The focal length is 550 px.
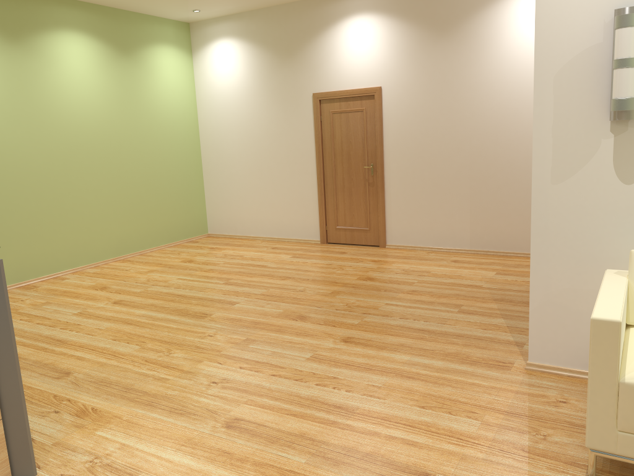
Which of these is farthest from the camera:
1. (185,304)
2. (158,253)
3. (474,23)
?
(158,253)

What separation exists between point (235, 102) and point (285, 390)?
5.82 m

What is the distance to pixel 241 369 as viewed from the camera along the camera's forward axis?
3.77 m

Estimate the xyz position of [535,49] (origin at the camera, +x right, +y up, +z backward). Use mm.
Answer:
(1264, 1085, -3171)

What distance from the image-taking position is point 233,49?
814 cm

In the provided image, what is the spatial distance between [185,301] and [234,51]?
171 inches

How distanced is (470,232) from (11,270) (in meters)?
5.45

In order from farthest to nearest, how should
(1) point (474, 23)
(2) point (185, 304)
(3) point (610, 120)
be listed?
(1) point (474, 23), (2) point (185, 304), (3) point (610, 120)

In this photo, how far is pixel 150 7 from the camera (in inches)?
290

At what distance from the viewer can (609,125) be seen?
3.05 metres

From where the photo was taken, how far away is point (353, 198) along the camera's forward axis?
7585 millimetres

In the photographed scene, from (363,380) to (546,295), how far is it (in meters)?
1.26

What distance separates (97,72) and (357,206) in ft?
12.6

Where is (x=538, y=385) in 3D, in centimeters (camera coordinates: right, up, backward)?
(133, -89, -331)

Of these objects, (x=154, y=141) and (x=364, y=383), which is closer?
(x=364, y=383)

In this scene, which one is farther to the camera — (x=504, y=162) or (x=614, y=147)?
(x=504, y=162)

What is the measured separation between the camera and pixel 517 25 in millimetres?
6112

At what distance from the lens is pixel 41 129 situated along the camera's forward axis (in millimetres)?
6516

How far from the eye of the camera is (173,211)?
8397 millimetres

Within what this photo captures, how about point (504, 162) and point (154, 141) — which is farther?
point (154, 141)

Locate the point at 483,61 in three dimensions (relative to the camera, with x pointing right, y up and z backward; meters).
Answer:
(1.93, 2.04, -6.37)

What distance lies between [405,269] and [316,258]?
51.6 inches

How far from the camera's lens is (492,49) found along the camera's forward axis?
630cm
